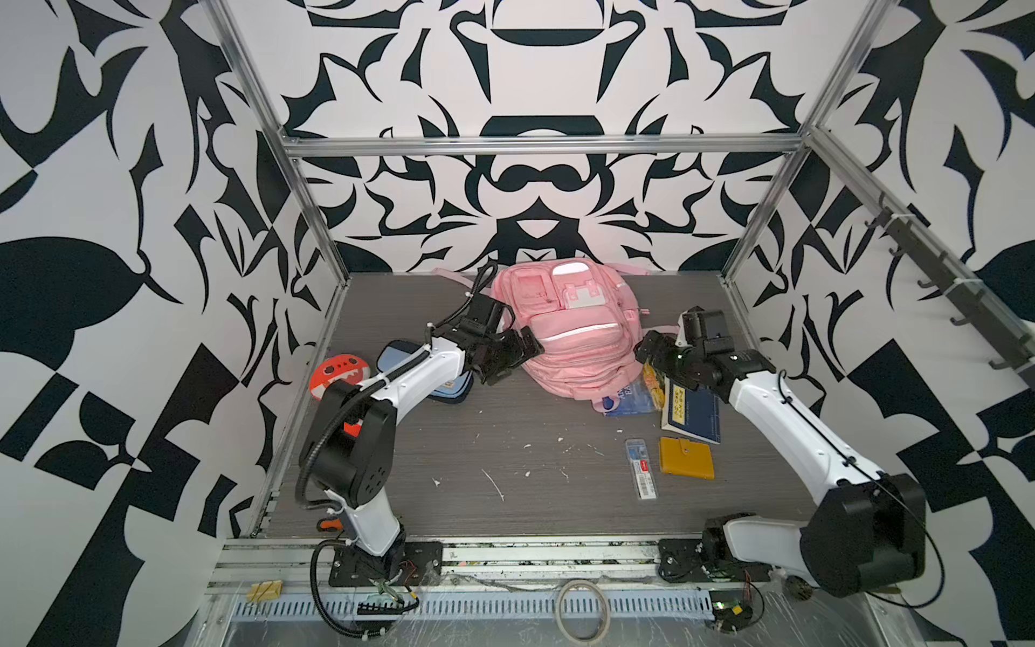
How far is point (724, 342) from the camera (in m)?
0.65
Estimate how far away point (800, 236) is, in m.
0.98
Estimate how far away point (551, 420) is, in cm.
94.1
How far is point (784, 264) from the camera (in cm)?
105.7
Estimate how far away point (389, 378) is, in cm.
53.2
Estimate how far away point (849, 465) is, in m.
0.45
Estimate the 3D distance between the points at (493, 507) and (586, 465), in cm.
21.4
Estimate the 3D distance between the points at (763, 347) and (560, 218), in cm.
67.0
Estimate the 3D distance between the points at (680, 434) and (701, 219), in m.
0.61
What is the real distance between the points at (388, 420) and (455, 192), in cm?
74.3
